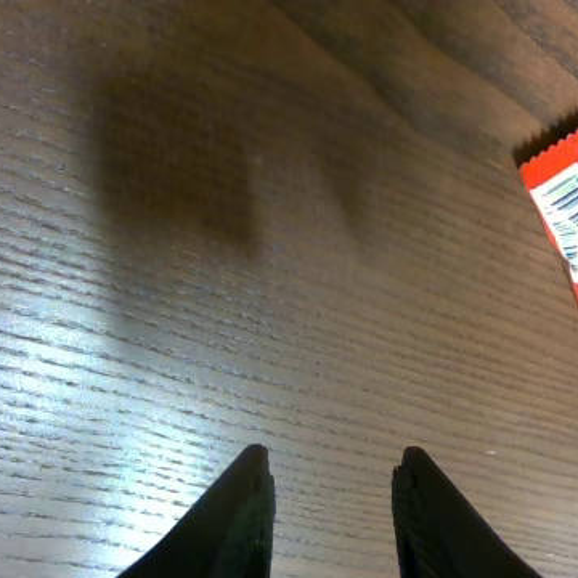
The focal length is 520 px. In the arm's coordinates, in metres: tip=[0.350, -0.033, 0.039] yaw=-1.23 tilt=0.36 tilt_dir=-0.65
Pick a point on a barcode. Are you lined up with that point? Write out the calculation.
Barcode: at (565, 198)
Spot straight below the gripper: (269, 367)
Error right in the image: about 0.085 m
Error up in the image: about 0.044 m
Image right, in the arm's axes = (cos(yaw), sin(yaw)) = (cos(-1.23), sin(-1.23)) = (0.334, -0.942)
Image up, in the arm's axes = (-sin(yaw), cos(yaw)) = (0.942, 0.334)
Move = error right * image right + error up * image up = 0.085 * (0.334, -0.942) + 0.044 * (0.942, 0.334) = (0.070, -0.065) m
Goal = tip + move = (0.350, -0.033) + (0.070, -0.065) = (0.420, -0.098) m
Length of the move = sqrt(0.070^2 + (-0.065)^2) = 0.096 m
Lined up (within 0.02 m)? 0.096 >= 0.02, so no
